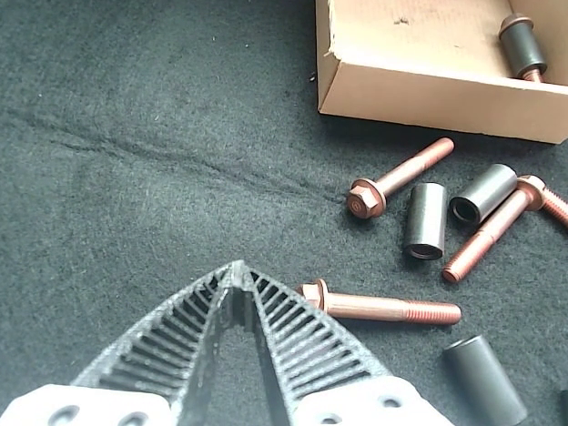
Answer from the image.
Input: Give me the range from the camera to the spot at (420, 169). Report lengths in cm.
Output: Somewhere near 20.2 cm.
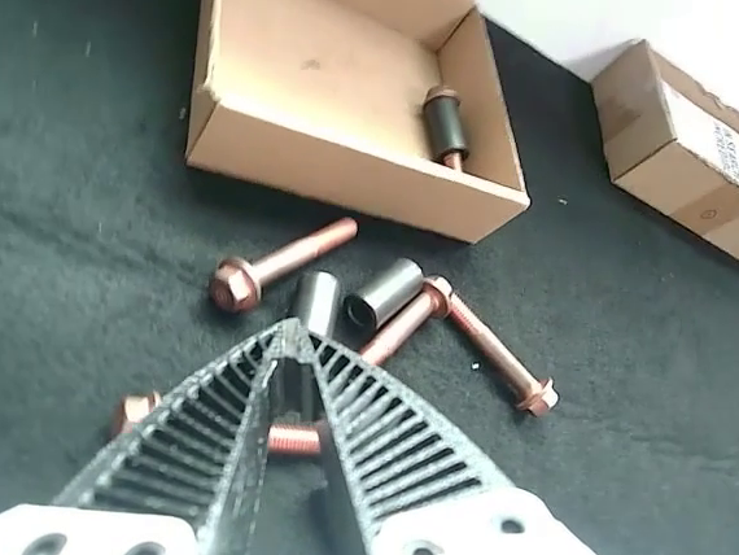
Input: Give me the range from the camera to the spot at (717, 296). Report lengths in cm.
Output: Somewhere near 42.1 cm.
